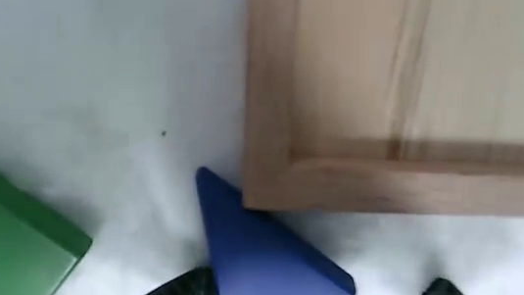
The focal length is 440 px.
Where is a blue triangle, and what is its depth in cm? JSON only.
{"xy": [279, 287], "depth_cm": 10.5}
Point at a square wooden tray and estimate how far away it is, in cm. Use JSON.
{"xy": [395, 76], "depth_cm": 8.9}
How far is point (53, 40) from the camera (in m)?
0.09
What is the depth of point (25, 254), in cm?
10.1
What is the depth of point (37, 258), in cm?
10.2
